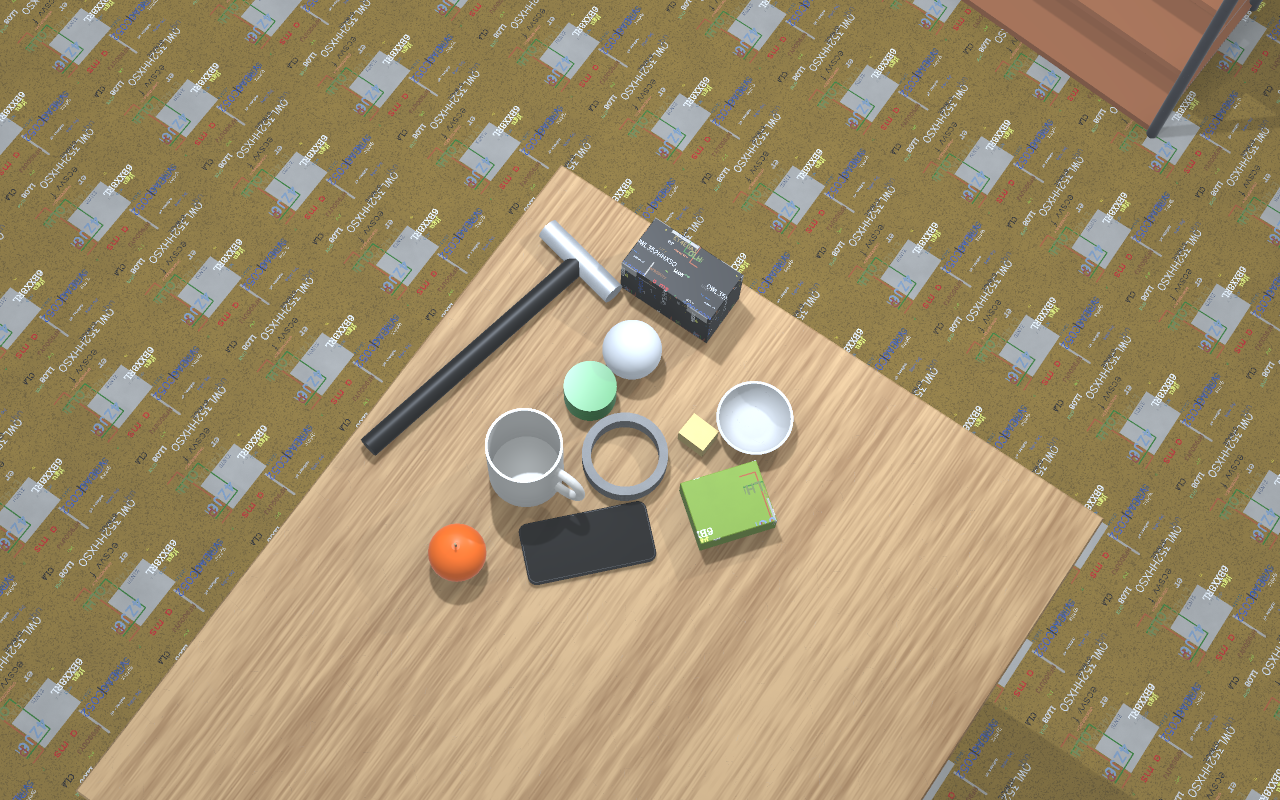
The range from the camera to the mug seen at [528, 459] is 2.4 metres.
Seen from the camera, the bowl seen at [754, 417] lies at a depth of 2.4 metres.
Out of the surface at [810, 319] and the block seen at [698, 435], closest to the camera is the block seen at [698, 435].
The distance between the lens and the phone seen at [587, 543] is 2.3 metres.
